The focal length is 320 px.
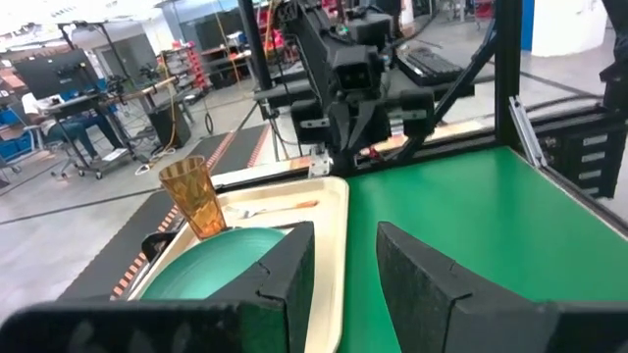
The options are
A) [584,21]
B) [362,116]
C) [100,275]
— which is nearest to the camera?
[362,116]

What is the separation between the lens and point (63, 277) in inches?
99.53

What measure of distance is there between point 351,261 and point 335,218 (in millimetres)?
155

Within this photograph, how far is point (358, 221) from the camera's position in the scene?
695mm

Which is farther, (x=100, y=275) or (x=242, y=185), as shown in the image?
(x=100, y=275)

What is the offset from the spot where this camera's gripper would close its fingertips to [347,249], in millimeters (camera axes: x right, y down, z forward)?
(50, 114, 502)

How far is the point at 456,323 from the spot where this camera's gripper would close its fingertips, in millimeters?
56

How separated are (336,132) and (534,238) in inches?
15.31

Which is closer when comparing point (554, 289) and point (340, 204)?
point (554, 289)

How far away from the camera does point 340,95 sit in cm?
43.9

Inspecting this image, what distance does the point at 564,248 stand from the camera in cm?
49.6

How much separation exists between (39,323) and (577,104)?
138.3 centimetres

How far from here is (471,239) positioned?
56.1 centimetres

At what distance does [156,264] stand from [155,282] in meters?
0.094

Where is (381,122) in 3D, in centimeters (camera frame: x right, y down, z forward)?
(8.7, -7.9, 43.2)

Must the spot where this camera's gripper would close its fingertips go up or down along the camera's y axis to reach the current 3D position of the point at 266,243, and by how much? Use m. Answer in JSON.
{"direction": "down", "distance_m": 0.105}

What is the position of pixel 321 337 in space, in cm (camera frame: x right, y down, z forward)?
(0.6, 21.5, 43.2)

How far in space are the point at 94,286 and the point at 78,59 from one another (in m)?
3.841

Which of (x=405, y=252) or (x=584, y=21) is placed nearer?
(x=405, y=252)

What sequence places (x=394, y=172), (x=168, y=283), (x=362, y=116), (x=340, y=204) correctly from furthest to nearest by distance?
(x=394, y=172) > (x=340, y=204) > (x=168, y=283) > (x=362, y=116)

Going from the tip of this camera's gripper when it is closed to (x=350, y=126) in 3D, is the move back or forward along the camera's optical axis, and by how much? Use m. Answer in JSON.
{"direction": "forward", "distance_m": 0.319}

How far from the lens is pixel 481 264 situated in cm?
50.2

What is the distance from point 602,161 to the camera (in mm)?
908

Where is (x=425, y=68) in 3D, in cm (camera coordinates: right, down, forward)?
(58.0, -59.9, 169.1)

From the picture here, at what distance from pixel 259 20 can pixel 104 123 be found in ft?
16.189

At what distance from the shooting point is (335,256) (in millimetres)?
549

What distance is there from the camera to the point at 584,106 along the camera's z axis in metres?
0.978
